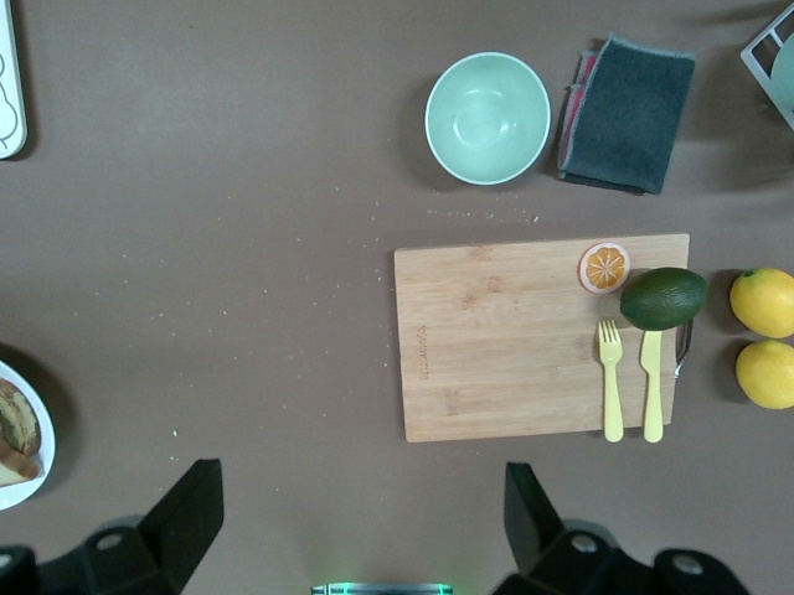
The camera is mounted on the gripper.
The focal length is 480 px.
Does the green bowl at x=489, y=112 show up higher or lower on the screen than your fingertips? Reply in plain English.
In the picture, the green bowl at x=489, y=112 appears higher than the fingertips.
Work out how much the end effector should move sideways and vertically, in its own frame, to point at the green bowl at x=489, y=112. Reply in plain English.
The alignment correction needed for the green bowl at x=489, y=112 in gripper coordinates is 10.6 cm right and 21.3 cm up.
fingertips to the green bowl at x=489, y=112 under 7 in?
No.
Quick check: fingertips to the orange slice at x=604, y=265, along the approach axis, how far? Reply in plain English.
In the pointing direction, the distance still to close between the jaws and the orange slice at x=604, y=265 is 37.4 cm.
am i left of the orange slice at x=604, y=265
Yes.
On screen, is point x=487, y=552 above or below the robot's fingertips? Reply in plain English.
Point x=487, y=552 appears below the robot's fingertips in the camera image.
